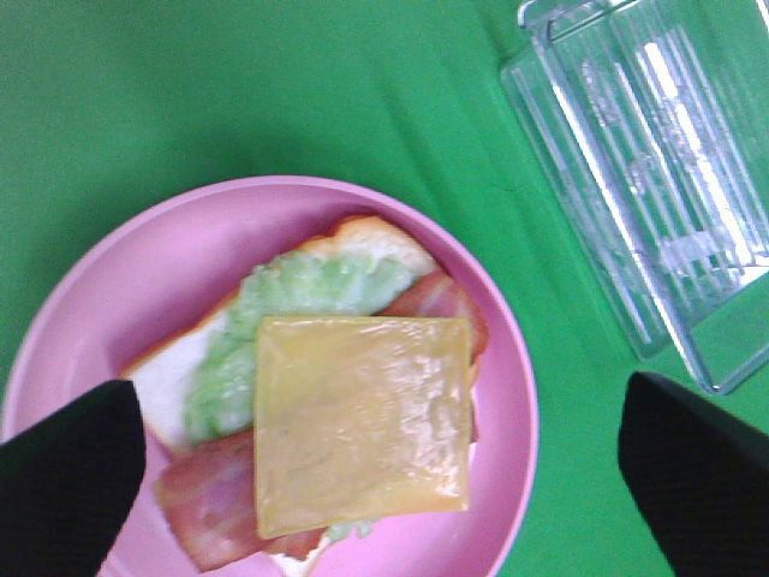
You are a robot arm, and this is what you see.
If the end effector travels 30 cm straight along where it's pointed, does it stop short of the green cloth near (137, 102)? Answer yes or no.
No
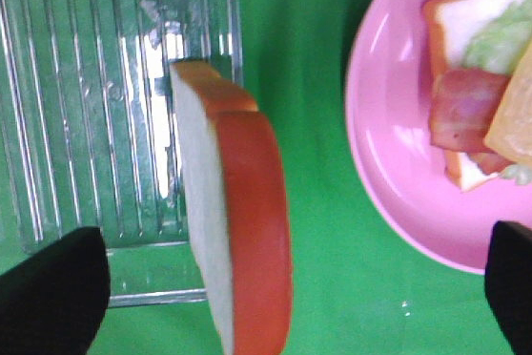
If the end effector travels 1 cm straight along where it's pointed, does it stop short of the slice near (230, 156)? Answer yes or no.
Yes
